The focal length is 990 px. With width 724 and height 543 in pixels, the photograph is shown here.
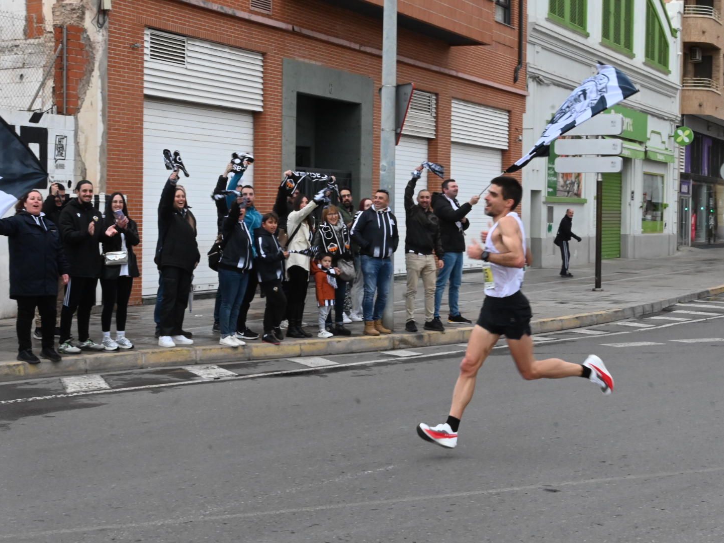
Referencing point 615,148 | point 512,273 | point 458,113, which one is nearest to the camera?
point 512,273

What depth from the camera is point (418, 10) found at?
1980cm

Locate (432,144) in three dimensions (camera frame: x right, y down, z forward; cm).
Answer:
(160, -291, 2263)

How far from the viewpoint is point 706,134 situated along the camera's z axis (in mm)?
42904

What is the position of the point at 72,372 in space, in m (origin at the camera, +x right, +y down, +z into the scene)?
(-2.79, 0.97, 9.48)

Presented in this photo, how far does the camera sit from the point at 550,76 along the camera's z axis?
1086 inches

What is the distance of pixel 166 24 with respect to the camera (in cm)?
1535

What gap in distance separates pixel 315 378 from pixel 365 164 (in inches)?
445

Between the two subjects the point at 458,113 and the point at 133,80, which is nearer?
the point at 133,80

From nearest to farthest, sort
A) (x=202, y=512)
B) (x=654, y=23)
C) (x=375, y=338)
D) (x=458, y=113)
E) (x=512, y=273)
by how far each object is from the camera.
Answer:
(x=202, y=512), (x=512, y=273), (x=375, y=338), (x=458, y=113), (x=654, y=23)

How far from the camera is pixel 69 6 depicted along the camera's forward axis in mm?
14083

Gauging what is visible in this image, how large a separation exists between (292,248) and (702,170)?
35547mm

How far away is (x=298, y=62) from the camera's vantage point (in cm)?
1817

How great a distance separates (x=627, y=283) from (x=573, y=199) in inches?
285

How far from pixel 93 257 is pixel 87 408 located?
2.65m

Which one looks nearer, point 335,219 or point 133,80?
point 335,219

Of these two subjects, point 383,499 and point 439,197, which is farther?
point 439,197

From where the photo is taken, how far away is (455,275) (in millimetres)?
13274

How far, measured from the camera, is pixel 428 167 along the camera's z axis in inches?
485

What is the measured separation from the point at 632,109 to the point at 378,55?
16.1 meters

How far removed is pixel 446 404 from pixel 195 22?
9924 mm

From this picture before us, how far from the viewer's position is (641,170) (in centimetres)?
3515

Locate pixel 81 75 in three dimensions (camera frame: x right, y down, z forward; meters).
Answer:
(-4.02, -2.80, 14.12)
